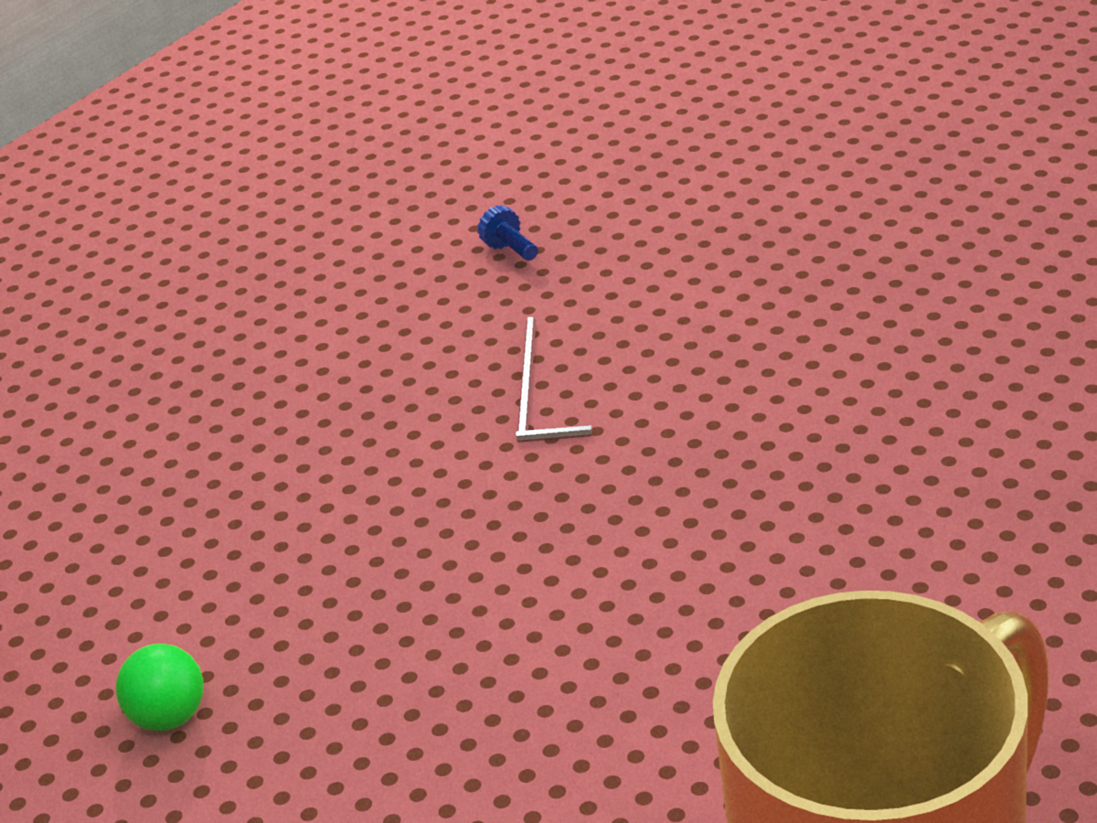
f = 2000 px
Checking the ball @ (159, 687) against the hex key @ (526, 399), the one with less depth is the ball.
The distance from the camera to the mug @ (880, 713) is 0.560 m.
The z-distance from the camera to the bolt @ (505, 232) is 0.885 m.
The picture puts point (399, 551) at a depth of 0.746 m.
The camera sees point (996, 665) at a depth of 0.515 m.
Measured from the camera, the farther of point (115, 726) and point (998, 766) is point (115, 726).
The distance from the mug @ (880, 713) to the bolt @ (505, 232) is 0.381 m.
Point (557, 519) lies at roughly 0.749 m from the camera.
